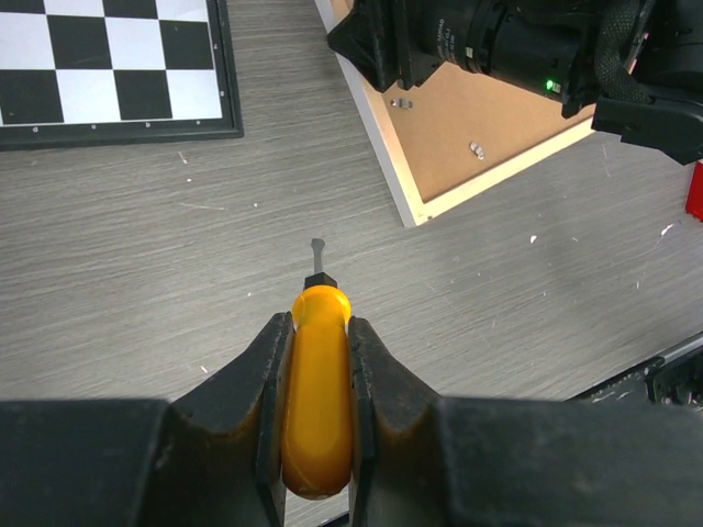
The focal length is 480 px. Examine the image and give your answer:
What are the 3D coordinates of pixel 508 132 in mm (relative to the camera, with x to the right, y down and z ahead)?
(159, -134, 494)

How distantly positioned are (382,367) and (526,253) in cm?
46.2

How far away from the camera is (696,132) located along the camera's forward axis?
0.784 feet

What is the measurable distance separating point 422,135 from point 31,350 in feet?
1.200

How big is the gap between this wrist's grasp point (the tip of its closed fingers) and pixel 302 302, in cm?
0.9

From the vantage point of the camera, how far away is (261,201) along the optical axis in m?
0.391

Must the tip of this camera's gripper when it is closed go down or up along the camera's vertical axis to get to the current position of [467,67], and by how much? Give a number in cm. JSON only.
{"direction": "up", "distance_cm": 14.5}

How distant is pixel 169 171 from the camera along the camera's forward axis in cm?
35.8

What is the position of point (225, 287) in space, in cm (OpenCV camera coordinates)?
(-10.2, 1.9, 37.9)

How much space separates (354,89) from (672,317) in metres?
0.520

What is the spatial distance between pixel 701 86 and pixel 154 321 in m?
0.363

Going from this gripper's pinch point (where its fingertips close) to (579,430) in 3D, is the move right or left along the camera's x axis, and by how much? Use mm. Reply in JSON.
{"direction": "right", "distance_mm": 27}

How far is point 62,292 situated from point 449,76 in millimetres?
385

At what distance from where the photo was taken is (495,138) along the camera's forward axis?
19.18 inches

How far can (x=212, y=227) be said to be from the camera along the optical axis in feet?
1.224

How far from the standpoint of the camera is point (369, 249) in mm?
436

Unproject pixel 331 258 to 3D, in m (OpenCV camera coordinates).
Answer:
(-0.018, -0.004, 0.420)

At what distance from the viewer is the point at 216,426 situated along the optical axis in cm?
6.4

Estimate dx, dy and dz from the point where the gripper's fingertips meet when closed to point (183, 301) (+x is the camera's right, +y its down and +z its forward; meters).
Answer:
(-0.120, 0.011, 0.215)

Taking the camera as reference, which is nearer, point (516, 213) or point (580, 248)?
point (516, 213)

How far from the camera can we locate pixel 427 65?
1.134 ft

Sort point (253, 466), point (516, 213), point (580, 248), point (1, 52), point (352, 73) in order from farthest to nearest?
1. point (580, 248)
2. point (516, 213)
3. point (352, 73)
4. point (1, 52)
5. point (253, 466)

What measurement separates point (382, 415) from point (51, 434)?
0.048 m

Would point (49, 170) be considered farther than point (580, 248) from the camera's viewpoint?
No

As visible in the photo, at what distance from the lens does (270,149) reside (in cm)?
39.3

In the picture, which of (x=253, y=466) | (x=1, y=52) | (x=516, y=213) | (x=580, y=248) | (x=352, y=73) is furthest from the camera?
(x=580, y=248)

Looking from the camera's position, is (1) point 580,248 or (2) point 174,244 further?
(1) point 580,248
